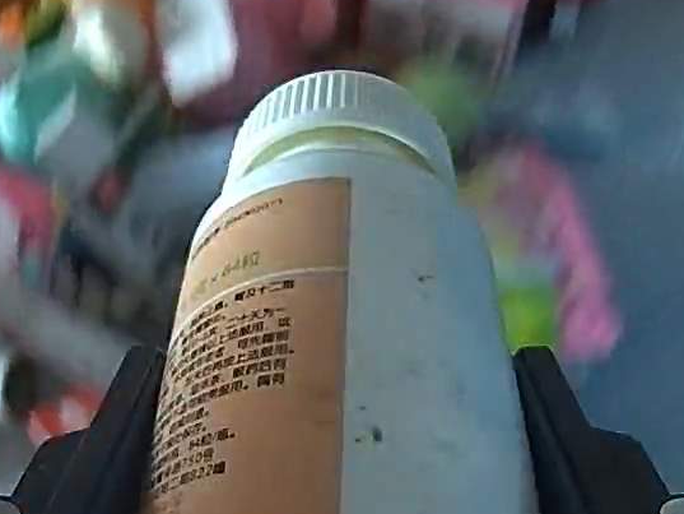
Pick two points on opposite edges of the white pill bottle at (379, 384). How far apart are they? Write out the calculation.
Physical size ≈ 4.5 cm
Opposite edges: (158, 415), (510, 367)
Size in the image = √((510 - 158)² + (415 - 367)²) = 355 px
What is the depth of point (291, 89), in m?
0.146
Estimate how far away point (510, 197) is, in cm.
44.9
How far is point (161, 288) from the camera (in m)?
0.441
